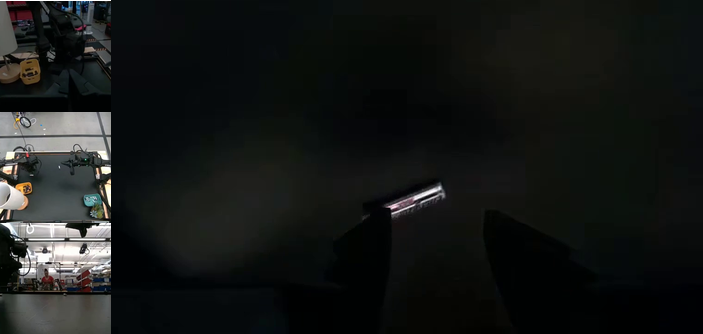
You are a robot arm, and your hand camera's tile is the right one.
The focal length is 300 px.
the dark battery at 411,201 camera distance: 0.16 meters
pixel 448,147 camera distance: 0.16 meters
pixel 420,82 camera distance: 0.14 meters
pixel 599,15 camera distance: 0.14 meters
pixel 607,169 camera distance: 0.16 meters
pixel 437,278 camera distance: 0.18 meters
